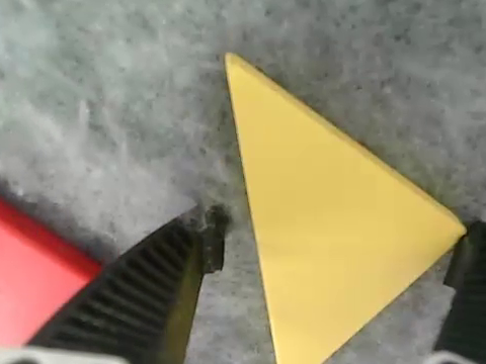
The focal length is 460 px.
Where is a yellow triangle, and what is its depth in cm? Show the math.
Position in the image: (346, 232)
Opposite edges: (253, 220), (422, 191)
Size in pixels = sqrt((422 - 253)^2 + (220 - 191)^2) = 171 px
Real size ≈ 3.9 cm
Depth = focal length * real size / size in pixels = 460 * 3.9 / 171 = 10.5 cm
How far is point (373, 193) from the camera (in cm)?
10.3
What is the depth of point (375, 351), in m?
0.131
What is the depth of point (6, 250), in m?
0.112
